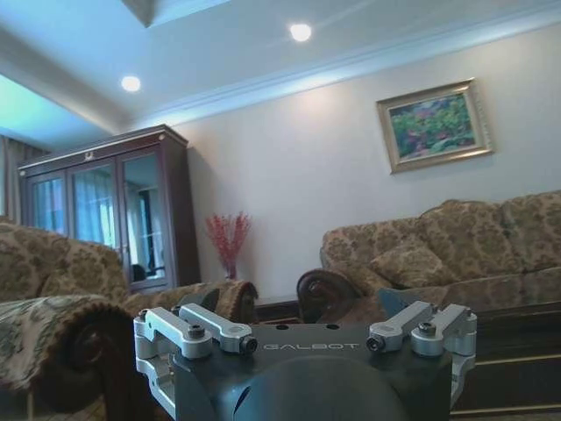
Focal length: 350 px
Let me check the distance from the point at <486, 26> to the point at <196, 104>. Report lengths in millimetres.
It's about 2527 millimetres.
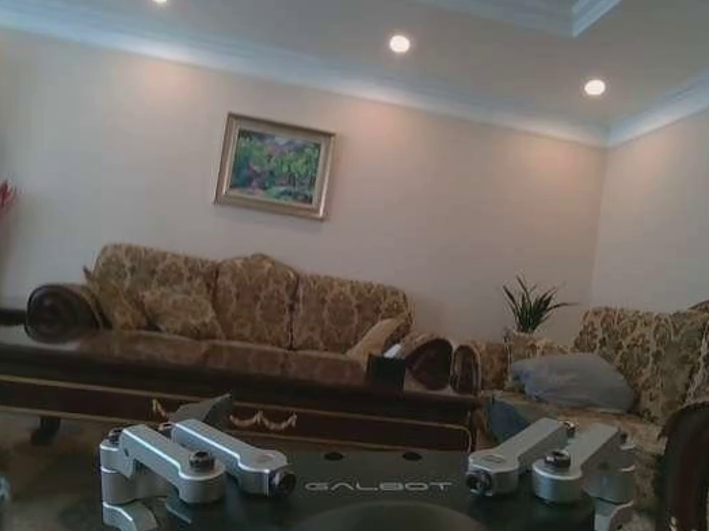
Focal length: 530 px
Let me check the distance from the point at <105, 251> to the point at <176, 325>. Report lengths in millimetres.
It's about 722 millimetres.
